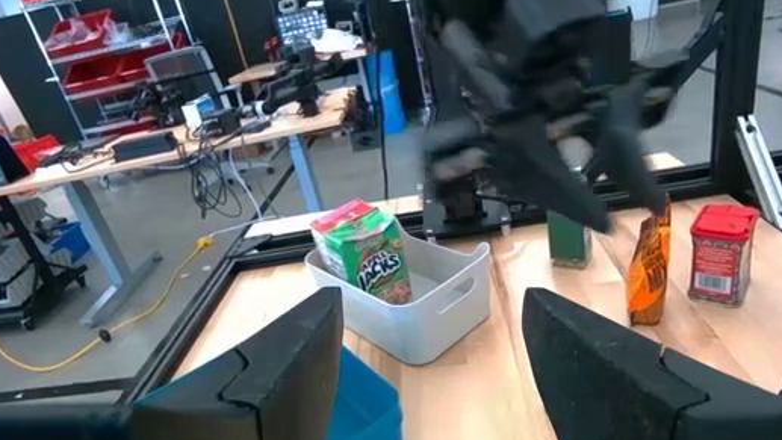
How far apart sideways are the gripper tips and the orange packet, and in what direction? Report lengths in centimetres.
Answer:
22.9 cm to the right.
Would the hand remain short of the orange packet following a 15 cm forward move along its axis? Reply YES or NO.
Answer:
YES.
